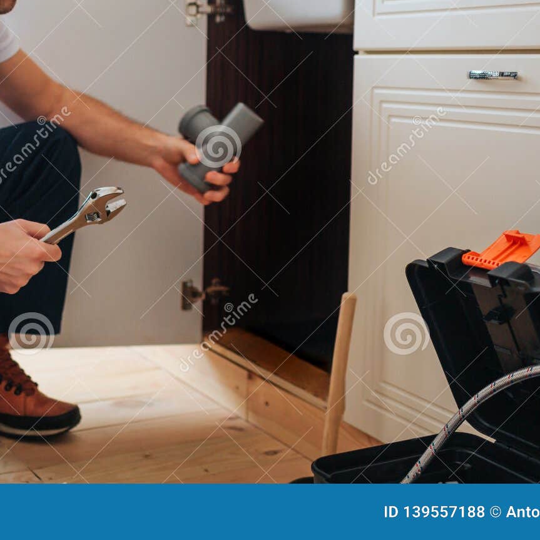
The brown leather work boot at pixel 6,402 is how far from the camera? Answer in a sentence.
In this image, the depth of the brown leather work boot at pixel 6,402 is roughly 2.88 meters.

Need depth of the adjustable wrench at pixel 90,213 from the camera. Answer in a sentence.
The range from the camera to the adjustable wrench at pixel 90,213 is 2.31 meters.

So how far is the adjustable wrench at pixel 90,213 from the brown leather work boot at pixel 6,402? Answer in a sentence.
The real-world distance between the adjustable wrench at pixel 90,213 and the brown leather work boot at pixel 6,402 is approximately 0.71 meters.

